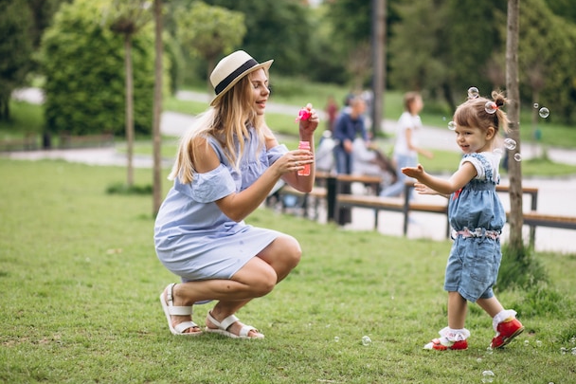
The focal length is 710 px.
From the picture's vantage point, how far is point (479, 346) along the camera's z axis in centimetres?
453

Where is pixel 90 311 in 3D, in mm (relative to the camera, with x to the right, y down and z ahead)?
(-1395, 843, 5038)

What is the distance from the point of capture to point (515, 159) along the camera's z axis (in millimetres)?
5287

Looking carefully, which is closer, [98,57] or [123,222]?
[123,222]

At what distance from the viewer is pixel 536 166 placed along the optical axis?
60.7 feet

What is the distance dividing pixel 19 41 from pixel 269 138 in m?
23.7

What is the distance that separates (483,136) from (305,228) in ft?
17.3

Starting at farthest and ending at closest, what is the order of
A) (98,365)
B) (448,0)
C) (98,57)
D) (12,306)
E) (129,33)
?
(448,0)
(98,57)
(129,33)
(12,306)
(98,365)

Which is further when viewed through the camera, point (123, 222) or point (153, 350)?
point (123, 222)

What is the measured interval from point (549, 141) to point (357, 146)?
576 inches

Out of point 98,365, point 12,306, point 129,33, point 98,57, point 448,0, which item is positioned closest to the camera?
point 98,365

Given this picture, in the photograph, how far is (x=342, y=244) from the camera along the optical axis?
836 centimetres

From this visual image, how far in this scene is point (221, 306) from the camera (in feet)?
15.0

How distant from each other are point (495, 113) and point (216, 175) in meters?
1.72

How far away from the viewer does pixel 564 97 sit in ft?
97.0

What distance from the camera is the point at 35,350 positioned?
4.05 meters

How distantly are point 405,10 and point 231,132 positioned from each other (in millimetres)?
33304

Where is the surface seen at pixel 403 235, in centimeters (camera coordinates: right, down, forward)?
(149, 57, 924)

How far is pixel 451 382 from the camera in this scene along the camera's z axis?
3.79 metres

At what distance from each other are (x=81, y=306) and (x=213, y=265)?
4.74ft

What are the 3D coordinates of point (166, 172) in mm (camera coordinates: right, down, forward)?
(-2840, -464, 16628)

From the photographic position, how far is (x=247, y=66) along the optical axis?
4.25 meters

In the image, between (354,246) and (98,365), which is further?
(354,246)
